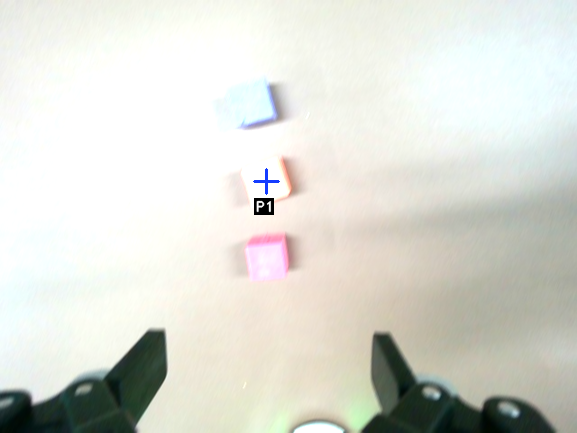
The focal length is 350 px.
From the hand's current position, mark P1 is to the left.
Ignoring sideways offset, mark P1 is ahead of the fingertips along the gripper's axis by 0.413 meters.
